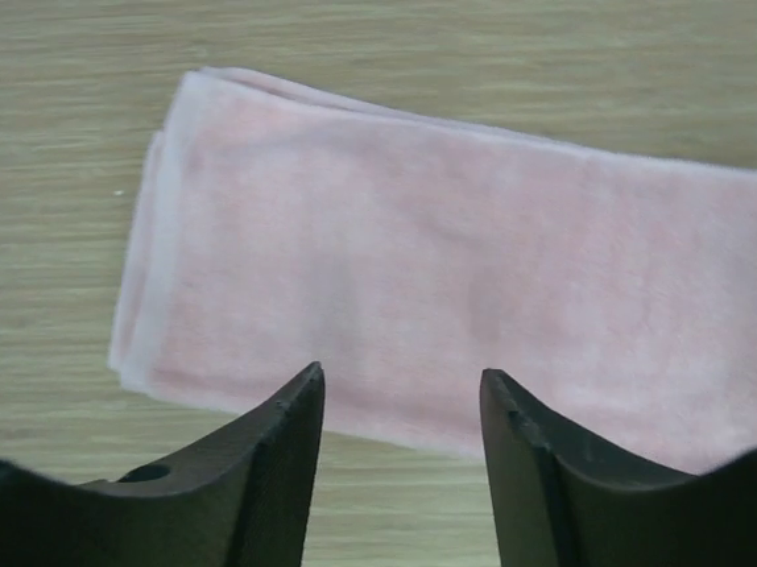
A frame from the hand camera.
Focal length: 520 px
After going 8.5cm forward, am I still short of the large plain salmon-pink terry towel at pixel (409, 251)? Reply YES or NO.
YES
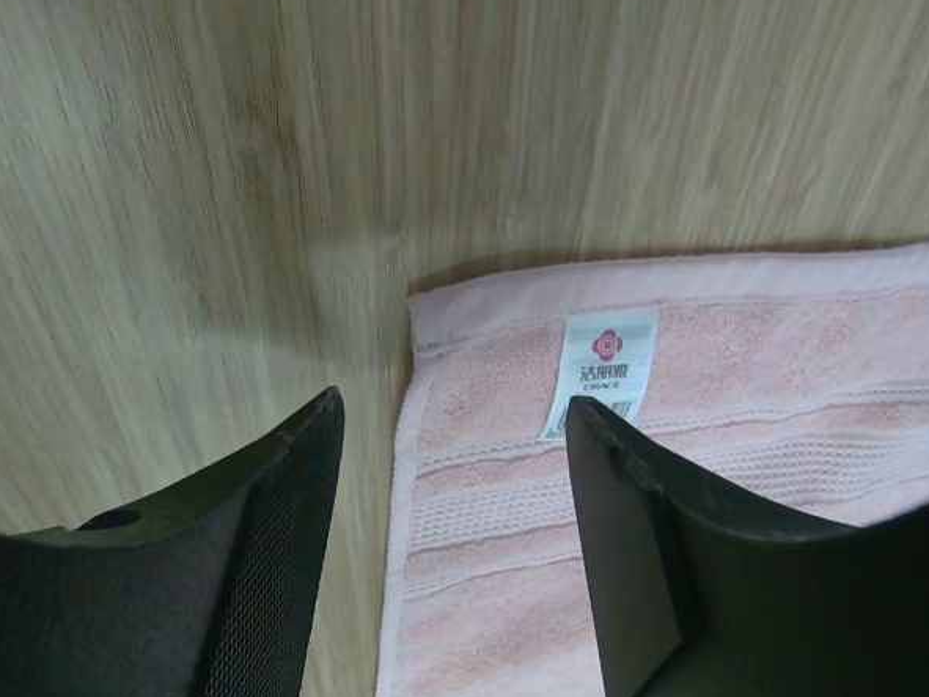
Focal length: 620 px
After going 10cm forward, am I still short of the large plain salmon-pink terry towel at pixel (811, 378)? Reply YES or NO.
NO
